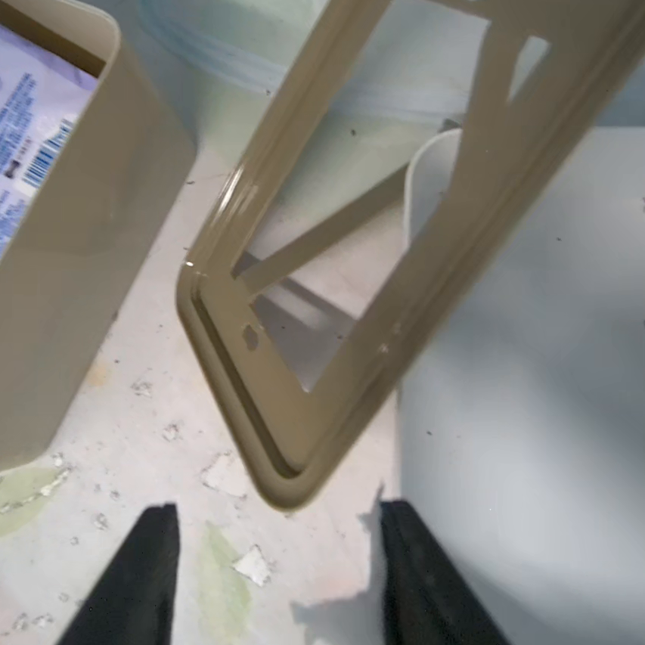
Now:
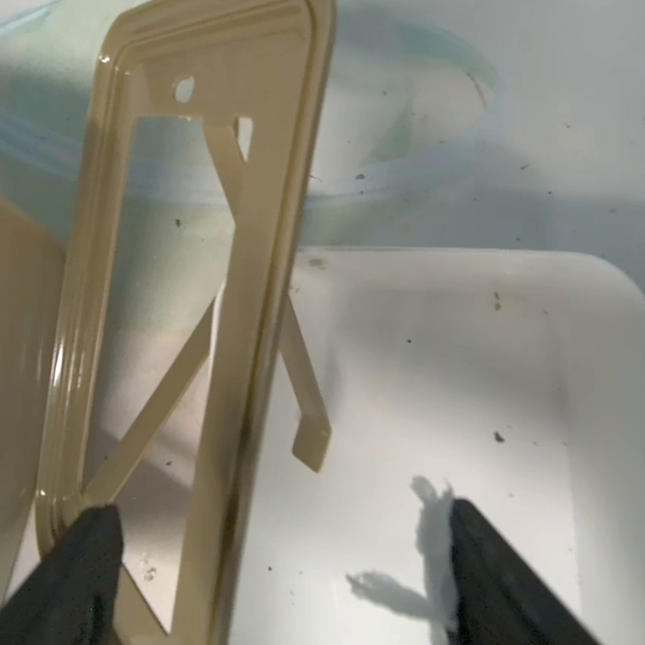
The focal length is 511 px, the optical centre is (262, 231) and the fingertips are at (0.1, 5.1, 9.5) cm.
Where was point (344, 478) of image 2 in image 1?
[486, 346]
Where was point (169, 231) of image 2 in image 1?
[342, 137]
